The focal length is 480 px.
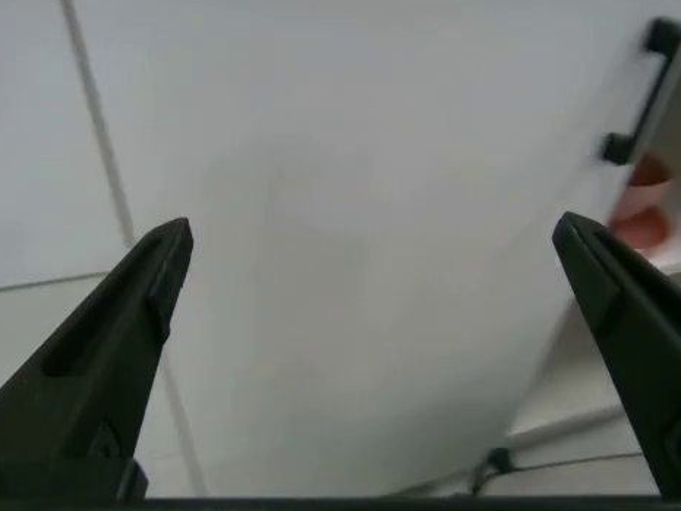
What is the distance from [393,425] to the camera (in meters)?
0.47

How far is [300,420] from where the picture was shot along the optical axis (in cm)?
41.9

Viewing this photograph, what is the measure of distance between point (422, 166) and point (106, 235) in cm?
18.4

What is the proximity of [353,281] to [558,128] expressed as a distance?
0.544ft

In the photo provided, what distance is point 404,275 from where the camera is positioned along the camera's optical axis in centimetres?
34.6

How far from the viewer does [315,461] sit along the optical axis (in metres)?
0.47

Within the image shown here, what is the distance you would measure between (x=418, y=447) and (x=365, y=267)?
11.72 inches

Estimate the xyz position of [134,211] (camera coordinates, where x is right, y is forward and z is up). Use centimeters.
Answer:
(-11.0, 25.8, 2.3)

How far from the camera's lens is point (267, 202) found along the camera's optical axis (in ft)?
0.91

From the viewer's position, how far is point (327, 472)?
1.604 ft

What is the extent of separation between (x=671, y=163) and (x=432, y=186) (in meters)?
0.62

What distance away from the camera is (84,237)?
259mm

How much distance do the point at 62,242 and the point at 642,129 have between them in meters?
0.37

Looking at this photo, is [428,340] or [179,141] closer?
[179,141]

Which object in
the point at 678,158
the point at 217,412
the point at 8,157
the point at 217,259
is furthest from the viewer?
the point at 678,158

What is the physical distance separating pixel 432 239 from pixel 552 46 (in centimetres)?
13.5

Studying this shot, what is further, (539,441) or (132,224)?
(539,441)

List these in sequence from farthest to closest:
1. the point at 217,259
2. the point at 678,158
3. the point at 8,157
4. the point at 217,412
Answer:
the point at 678,158, the point at 217,412, the point at 217,259, the point at 8,157

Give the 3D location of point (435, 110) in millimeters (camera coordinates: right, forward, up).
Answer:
(54, 272, 81)

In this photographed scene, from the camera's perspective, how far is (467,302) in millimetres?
388

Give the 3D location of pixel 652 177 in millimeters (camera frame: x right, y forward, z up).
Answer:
(379, 580, 94)

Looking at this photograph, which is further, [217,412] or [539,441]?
[539,441]

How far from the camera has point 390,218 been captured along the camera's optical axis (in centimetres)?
31.0
